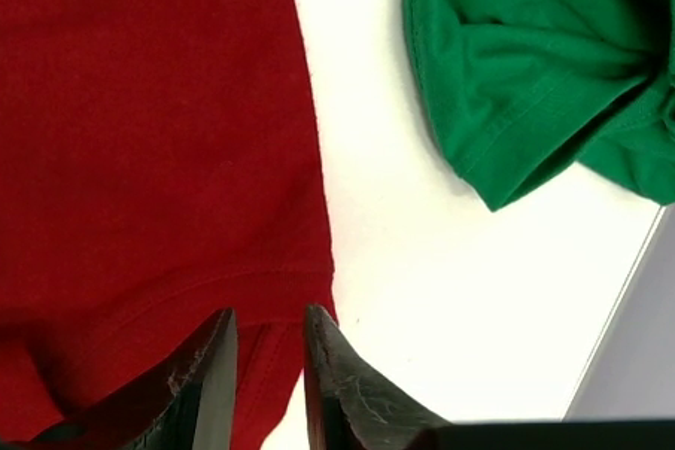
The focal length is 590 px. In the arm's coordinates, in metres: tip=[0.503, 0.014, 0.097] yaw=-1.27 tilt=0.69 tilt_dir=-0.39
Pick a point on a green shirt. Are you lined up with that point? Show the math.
Green shirt: pixel (586, 30)
Where the gripper would land if lowered straight down: (192, 244)
Offset right in the picture ~ 0.150 m
Offset up in the picture ~ 0.066 m
Picture right, in the arm's axes = (cos(yaw), sin(yaw)) = (cos(-1.27), sin(-1.27)) = (0.296, -0.955)
Picture up, in the arm's axes = (-sin(yaw), cos(yaw)) = (0.955, 0.296)
Move = offset right * picture right + offset up * picture up = 0.150 * (0.296, -0.955) + 0.066 * (0.955, 0.296) = (0.107, -0.124) m
New position = tip + move = (0.503, 0.014) + (0.107, -0.124) = (0.610, -0.110) m
Distance to move = sqrt(0.107**2 + (-0.124)**2) = 0.164 m
Lined up (within 0.02 m)? 0.164 >= 0.02, so no
